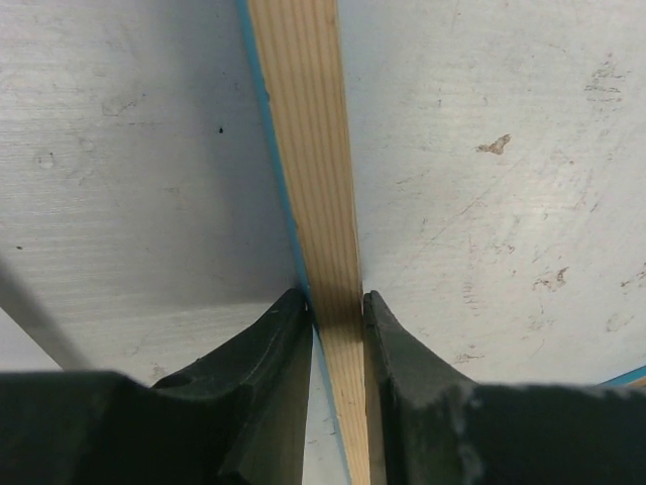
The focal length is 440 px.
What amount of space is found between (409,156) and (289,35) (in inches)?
2.22

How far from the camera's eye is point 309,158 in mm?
100

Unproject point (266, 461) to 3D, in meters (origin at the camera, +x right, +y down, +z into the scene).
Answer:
(-0.011, 0.042, 0.084)

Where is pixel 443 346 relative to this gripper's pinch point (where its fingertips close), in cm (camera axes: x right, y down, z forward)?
(5.3, 3.1, 5.5)

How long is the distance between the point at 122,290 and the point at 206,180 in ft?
0.141

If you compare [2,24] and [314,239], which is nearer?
[2,24]

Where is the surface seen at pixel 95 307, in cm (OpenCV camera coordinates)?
(-6.5, 1.9, 12.9)

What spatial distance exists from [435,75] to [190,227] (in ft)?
0.253

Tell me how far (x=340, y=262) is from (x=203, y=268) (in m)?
0.041

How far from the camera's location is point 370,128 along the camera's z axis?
118 mm

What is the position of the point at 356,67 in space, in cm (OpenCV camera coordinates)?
(0.8, -4.2, 10.5)

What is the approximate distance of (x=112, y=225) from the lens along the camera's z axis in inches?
4.49

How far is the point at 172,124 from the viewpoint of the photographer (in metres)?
0.102

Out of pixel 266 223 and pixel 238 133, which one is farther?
pixel 266 223

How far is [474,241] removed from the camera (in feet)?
0.530

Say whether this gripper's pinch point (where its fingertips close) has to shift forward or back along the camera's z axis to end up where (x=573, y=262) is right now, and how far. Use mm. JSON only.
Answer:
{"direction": "forward", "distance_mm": 42}

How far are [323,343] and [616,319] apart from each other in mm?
200

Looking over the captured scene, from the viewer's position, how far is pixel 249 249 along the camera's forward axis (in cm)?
13.3

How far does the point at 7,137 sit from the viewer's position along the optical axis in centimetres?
9.4

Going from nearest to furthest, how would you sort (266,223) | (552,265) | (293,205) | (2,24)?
(2,24) → (293,205) → (266,223) → (552,265)

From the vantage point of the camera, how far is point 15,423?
1.27 inches

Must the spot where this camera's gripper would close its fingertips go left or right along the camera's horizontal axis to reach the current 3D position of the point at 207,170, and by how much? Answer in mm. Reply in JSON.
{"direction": "left", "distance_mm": 33}

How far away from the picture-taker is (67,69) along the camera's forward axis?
0.089 m

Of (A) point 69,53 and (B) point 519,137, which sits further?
(B) point 519,137

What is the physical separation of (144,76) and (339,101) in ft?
0.135

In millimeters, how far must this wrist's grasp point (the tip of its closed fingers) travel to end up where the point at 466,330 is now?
87

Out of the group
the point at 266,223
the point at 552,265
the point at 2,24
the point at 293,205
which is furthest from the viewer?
the point at 552,265
